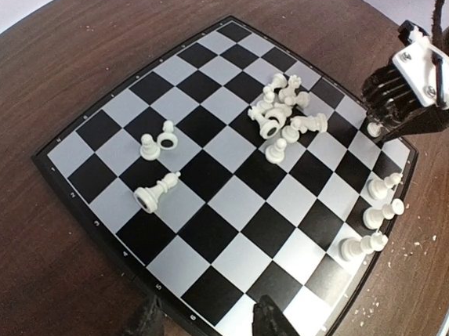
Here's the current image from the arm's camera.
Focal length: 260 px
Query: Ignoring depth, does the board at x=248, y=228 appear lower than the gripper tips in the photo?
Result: no
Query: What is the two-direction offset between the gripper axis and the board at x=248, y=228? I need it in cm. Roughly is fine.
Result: right 3 cm, then down 3 cm
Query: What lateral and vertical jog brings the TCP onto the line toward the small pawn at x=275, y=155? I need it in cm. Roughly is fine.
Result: right 5 cm, then up 1 cm
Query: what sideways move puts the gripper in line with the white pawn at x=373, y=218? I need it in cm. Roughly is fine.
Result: right 14 cm
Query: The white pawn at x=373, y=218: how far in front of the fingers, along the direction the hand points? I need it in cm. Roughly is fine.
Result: 9 cm
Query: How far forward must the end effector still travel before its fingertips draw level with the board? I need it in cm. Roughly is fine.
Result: 9 cm
